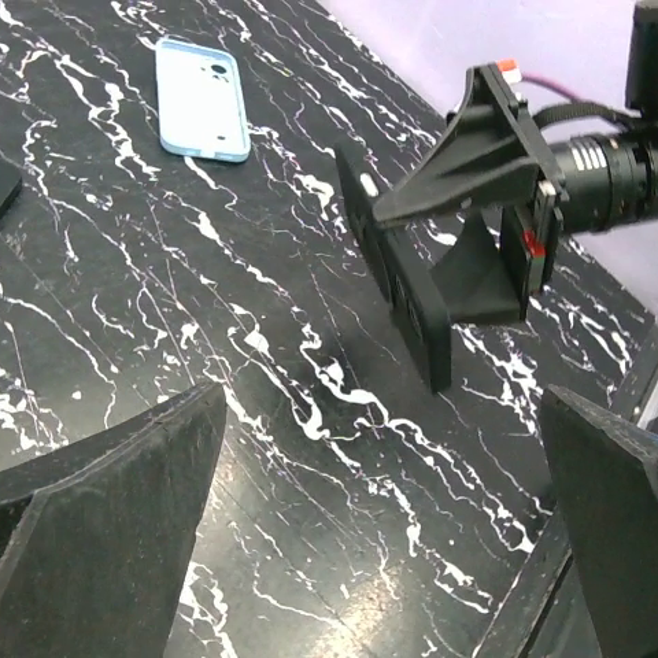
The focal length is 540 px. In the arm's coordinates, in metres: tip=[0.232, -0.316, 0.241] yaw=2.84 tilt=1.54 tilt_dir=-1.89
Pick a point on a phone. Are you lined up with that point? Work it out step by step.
Phone: pixel (202, 113)
Going straight down, the gripper lands at: (223, 578)
Offset right in the image ≈ -0.099 m
Offset up in the image ≈ 0.385 m
Image right, in the arm's axes = (cos(yaw), sin(yaw)) = (cos(2.84), sin(2.84)) = (-0.955, 0.297)
Image up, in the arm's axes = (-sin(yaw), cos(yaw)) = (-0.297, -0.955)
Move = offset right × image right + offset up × image up = -0.099 × (-0.955, 0.297) + 0.385 × (-0.297, -0.955) = (-0.020, -0.397) m
Target = tip + move = (0.232, -0.316) + (-0.020, -0.397) = (0.212, -0.713) m
Length of the move = √((-0.020)² + (-0.397)²) = 0.398 m
Lined up (within 0.02 m)? 0.398 ≥ 0.02, so no
